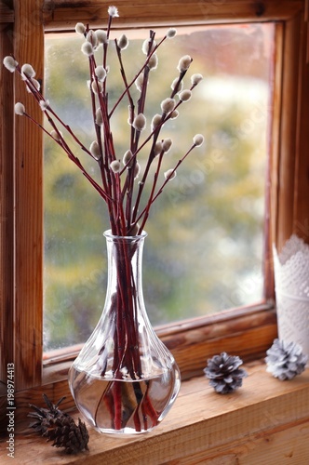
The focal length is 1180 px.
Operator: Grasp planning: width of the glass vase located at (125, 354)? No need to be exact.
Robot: 0.1 m
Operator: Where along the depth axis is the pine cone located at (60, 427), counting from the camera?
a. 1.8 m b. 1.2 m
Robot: b
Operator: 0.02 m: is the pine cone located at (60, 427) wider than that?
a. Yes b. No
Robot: a
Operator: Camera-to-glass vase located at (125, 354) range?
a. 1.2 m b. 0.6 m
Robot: a
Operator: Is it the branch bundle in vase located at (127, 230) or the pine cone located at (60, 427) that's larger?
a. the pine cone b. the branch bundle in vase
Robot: b
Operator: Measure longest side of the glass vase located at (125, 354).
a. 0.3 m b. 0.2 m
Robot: b
